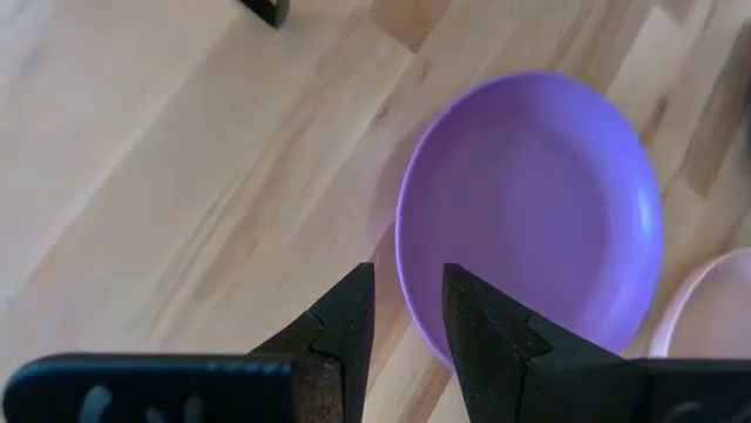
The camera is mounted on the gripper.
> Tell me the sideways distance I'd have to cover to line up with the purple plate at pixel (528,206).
Right 9.1 centimetres.
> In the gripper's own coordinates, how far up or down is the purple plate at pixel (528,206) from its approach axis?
Down 2.7 centimetres.
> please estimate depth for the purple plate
25.6 centimetres.
